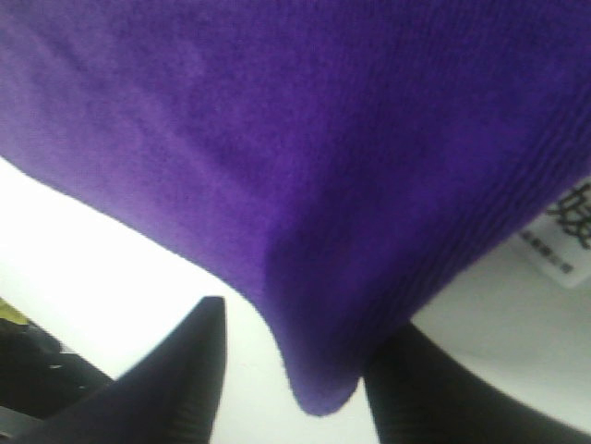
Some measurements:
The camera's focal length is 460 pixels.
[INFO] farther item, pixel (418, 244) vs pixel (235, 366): pixel (235, 366)
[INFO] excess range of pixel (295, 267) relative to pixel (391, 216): 2.3 cm
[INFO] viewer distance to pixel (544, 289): 9.4 cm
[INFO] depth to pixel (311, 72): 11.6 cm
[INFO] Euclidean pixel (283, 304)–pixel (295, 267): 1.4 cm
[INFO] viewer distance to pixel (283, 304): 14.0 cm
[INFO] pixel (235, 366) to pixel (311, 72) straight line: 12.1 cm
